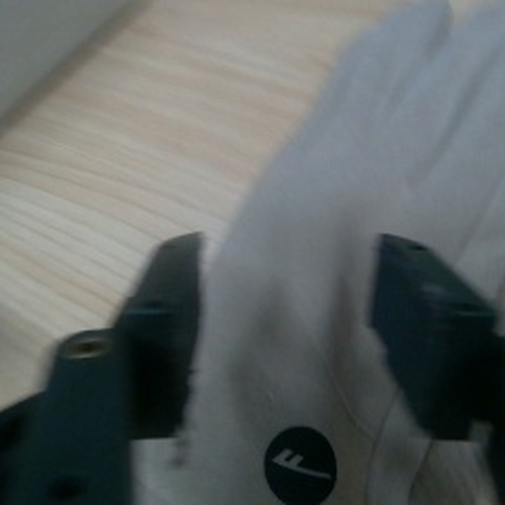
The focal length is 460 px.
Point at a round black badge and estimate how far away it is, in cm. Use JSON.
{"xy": [297, 461], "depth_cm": 10.3}
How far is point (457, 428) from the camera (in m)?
0.08
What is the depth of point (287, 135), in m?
0.19
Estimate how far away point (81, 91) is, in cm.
24.0
